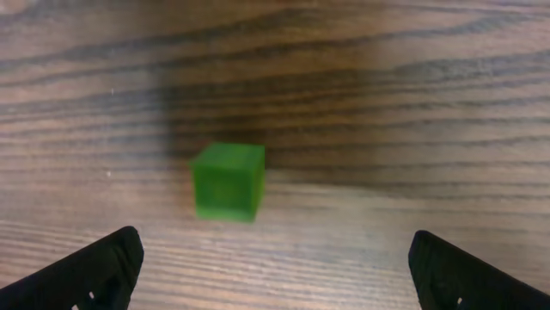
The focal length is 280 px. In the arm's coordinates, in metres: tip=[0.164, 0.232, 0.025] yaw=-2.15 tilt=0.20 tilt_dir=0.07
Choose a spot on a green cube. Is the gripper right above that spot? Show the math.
Green cube: pixel (229, 180)
Where the gripper would land: (286, 190)
Gap right in the image ≈ -0.021 m
Gap up in the image ≈ 0.016 m
Image right, in the arm's axes = (cos(yaw), sin(yaw)) = (cos(-2.15), sin(-2.15)) = (-0.547, -0.837)
Image up, in the arm's axes = (-sin(yaw), cos(yaw)) = (0.837, -0.547)
Move = gap right × image right + gap up × image up = -0.021 × (-0.547, -0.837) + 0.016 × (0.837, -0.547) = (0.025, 0.009) m
Goal = tip + move = (0.164, 0.232) + (0.025, 0.009) = (0.189, 0.241) m
Length of the move = √(0.025² + 0.009²) = 0.027 m
Lined up (within 0.02 m)? 0.027 ≥ 0.02, so no
